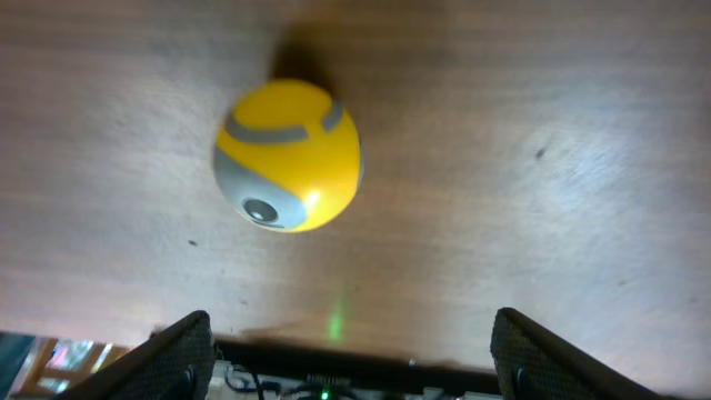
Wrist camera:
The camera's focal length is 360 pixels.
**Please estimate how far the yellow ball lies ahead of the gripper tips along its pointing axis.**
1.6 inches.

**Teleop check: in the wrist view, should I jog up or down to line up with the yellow ball, and how far?**
1.3 inches up.

**How far does the yellow ball sit to either side of the jaws?**
0.9 inches to the left.

